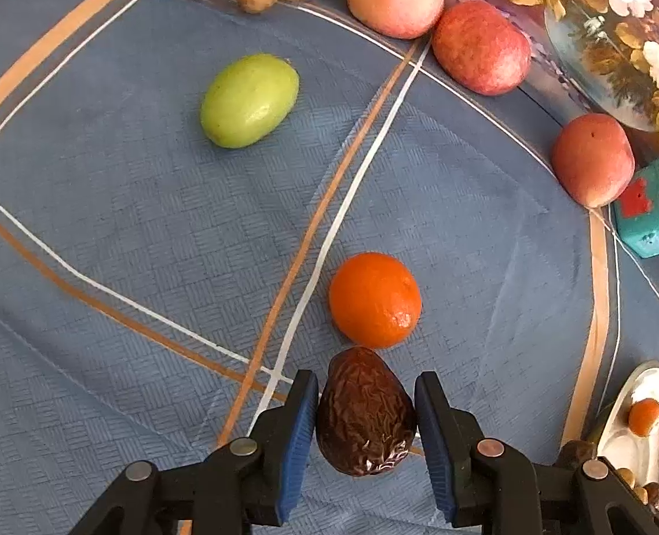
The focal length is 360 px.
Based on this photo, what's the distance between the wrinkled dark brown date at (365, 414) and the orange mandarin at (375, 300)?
4.7 centimeters
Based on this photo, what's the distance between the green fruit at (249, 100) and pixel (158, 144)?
4.9 centimeters
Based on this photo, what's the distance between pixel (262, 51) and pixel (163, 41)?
6.2 centimeters
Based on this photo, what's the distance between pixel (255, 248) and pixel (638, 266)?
36.5 centimeters
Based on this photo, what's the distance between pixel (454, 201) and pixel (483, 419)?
12.2 centimeters
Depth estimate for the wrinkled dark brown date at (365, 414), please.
9.4 centimeters
